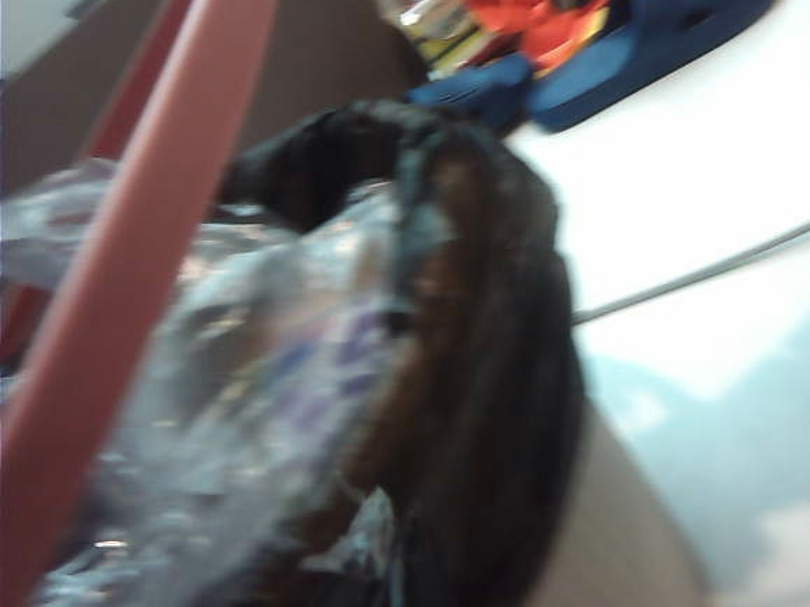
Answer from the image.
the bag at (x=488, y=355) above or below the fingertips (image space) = above
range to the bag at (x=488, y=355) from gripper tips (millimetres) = 57
